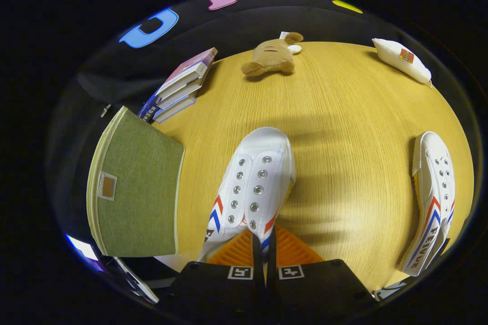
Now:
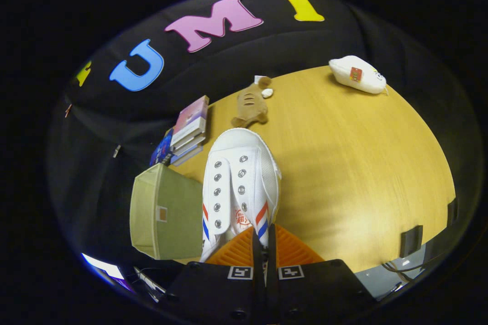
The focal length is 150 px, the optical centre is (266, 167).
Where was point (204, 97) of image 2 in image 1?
[212, 49]
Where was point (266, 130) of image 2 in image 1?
[290, 82]
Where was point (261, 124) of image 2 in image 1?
[284, 75]
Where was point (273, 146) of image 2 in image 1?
[297, 103]
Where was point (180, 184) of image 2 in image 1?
[144, 142]
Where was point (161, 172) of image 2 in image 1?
[121, 120]
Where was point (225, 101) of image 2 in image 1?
[238, 57]
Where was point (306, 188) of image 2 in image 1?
[346, 174]
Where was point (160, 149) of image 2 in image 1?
[147, 103]
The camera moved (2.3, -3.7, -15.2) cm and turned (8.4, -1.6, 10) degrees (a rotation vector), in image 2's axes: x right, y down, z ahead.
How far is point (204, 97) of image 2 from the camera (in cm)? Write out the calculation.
In image 1: (212, 49)
Lens distortion: too large to triangulate
Estimated depth ~ 56.1 cm
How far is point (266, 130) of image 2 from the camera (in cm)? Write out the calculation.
In image 1: (290, 82)
Lens distortion: too large to triangulate
Estimated depth ~ 45.0 cm
